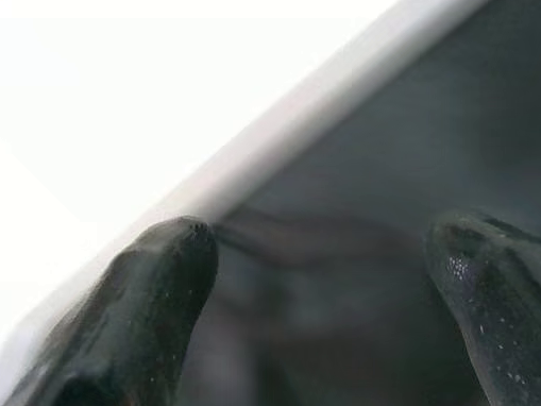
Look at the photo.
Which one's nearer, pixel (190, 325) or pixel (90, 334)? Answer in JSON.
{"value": "pixel (90, 334)"}
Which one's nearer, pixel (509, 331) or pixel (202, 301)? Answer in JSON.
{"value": "pixel (509, 331)"}
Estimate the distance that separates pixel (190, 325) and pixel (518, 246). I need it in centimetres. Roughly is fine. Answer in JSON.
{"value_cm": 6}
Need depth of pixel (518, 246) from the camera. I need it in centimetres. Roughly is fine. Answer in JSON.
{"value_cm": 7}
